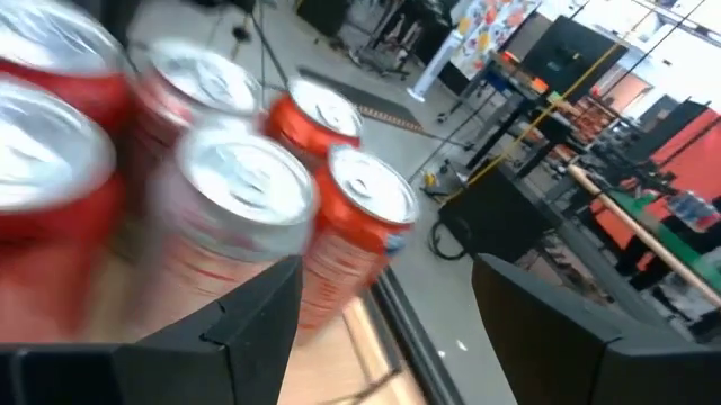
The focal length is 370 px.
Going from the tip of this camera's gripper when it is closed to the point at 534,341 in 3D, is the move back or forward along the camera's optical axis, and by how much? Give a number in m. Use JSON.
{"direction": "back", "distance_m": 0.034}

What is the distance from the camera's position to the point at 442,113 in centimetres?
474.3

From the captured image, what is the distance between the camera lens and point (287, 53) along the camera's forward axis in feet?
11.195

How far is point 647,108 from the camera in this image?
127.16 inches

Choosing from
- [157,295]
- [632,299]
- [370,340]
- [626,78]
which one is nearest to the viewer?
[157,295]

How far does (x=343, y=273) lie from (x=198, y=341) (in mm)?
131

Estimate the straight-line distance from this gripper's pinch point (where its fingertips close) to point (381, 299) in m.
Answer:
0.434

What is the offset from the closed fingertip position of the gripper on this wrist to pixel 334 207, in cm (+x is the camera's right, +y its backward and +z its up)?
(-2.2, -6.7, 1.7)

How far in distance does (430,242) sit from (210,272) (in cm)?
233.8

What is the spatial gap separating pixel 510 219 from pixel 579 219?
918 mm

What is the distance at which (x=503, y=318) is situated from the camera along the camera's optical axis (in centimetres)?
8.8

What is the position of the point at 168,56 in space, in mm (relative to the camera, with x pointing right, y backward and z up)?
(-93, -179, 73)

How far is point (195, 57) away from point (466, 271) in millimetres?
2400

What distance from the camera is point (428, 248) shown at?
92.72 inches

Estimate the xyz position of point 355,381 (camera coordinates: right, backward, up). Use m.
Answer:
(-0.002, -0.415, -0.203)

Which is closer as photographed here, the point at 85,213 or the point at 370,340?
the point at 85,213

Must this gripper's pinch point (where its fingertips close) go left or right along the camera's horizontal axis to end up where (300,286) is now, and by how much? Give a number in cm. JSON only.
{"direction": "left", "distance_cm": 2.6}

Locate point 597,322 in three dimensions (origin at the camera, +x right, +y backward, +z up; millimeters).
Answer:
(43, -64, -21)

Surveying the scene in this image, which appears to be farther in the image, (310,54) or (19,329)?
(310,54)

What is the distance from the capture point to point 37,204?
95 mm

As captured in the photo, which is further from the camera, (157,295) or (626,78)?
(626,78)

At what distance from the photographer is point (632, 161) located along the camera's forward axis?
2.606 meters

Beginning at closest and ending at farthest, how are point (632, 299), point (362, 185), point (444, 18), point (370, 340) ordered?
point (362, 185) < point (370, 340) < point (632, 299) < point (444, 18)

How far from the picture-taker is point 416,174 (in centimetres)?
300.6

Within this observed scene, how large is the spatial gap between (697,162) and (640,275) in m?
0.914

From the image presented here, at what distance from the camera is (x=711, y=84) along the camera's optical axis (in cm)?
305.4

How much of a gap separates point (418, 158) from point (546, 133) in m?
1.052
